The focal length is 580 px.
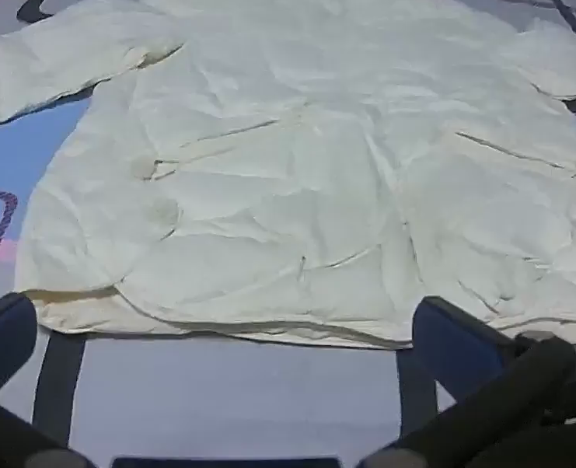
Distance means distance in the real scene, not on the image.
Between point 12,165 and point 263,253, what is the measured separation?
0.248m

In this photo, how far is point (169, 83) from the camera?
537 mm

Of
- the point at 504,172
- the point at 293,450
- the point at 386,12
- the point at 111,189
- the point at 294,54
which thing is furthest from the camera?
the point at 386,12

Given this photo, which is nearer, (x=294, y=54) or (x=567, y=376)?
(x=567, y=376)

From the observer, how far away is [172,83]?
1.763 feet

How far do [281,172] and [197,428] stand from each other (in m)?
0.216

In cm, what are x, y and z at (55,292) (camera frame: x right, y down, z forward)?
(-15.0, 4.1, 35.4)

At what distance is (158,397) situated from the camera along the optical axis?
0.339 meters

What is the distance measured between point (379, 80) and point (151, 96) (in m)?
0.237

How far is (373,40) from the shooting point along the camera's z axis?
648mm

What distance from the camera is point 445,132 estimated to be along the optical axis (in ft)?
1.685

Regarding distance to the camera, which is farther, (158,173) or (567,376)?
(158,173)

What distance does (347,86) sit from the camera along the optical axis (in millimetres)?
578

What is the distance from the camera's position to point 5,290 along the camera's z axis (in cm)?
37.7

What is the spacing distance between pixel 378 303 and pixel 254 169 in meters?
0.156

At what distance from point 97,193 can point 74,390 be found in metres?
0.155

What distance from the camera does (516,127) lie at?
1.735 ft

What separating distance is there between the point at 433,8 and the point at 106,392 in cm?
61.8

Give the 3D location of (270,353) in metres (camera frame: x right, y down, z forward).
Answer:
(-0.010, 0.077, 0.369)

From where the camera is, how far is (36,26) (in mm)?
608

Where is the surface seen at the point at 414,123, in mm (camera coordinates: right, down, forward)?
(117, -98, 515)

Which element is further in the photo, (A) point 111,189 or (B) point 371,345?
(A) point 111,189

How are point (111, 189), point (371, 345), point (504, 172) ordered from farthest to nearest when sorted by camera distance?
point (504, 172) > point (111, 189) > point (371, 345)
